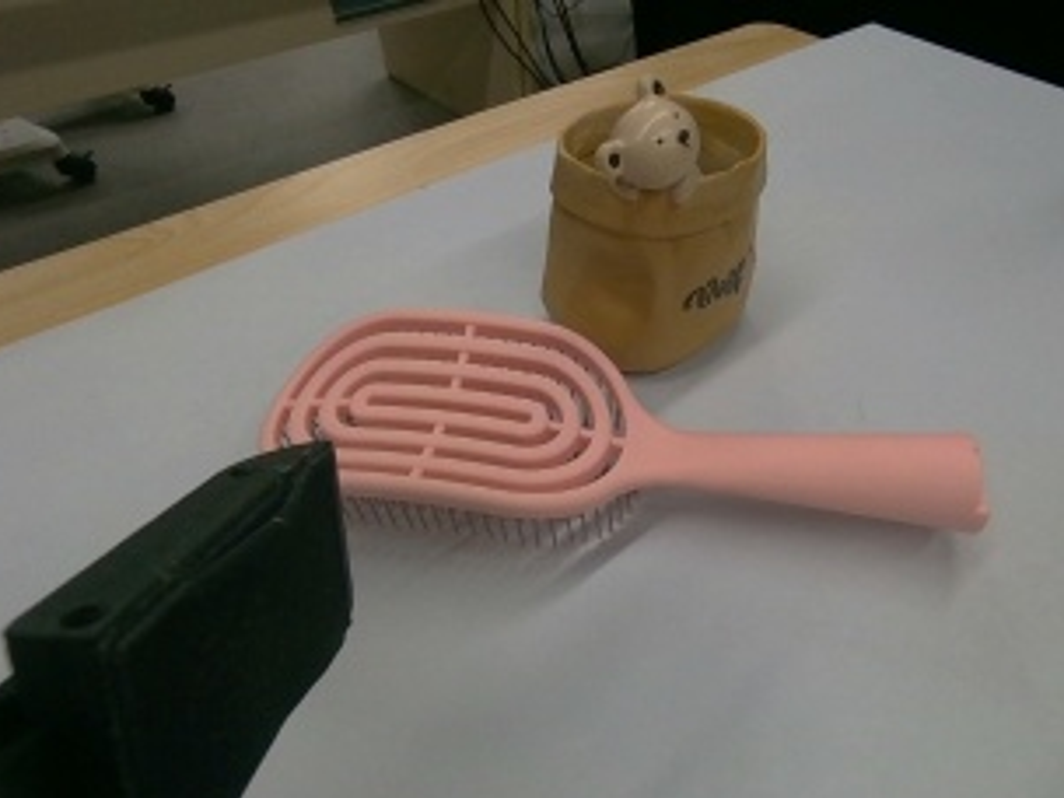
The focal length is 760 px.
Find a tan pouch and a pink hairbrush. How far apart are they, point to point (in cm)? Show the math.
Tan pouch: at (652, 257), depth ≈ 25.6 cm
Pink hairbrush: at (477, 411), depth ≈ 23.3 cm
Offset across the image ≈ 7.5 cm
Depth offset = 25.6 - 23.3 = 2.3 cm
Distance = √(offset across the image² + depth offset²) = √(7.5² + 2.3²) = 7.8 cm
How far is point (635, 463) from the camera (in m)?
0.229
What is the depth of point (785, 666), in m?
0.211
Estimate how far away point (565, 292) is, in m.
0.282
